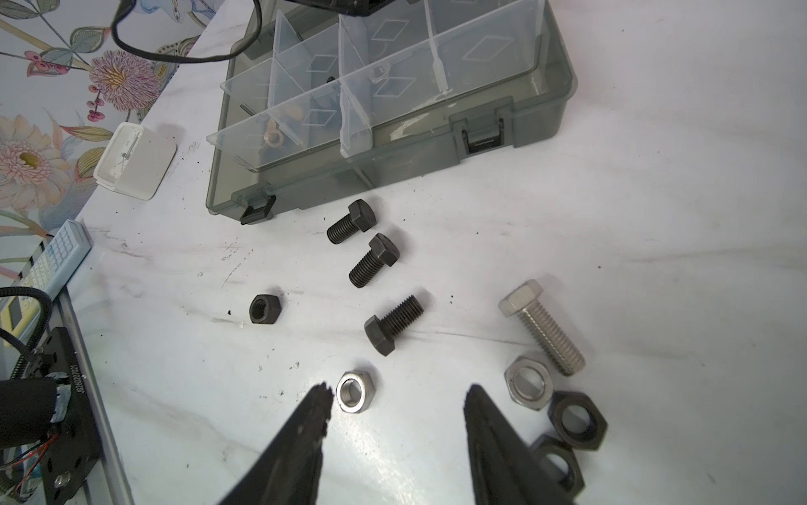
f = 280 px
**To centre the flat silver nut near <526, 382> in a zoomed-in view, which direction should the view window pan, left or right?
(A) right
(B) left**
(A)

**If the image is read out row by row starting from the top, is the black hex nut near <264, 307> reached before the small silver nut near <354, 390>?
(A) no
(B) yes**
(B)

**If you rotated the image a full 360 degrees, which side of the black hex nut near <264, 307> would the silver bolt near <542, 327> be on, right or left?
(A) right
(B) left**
(A)

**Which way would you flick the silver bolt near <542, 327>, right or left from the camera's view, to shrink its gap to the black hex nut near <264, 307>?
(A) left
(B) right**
(A)

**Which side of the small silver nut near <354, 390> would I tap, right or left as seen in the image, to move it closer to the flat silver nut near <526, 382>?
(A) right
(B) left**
(B)

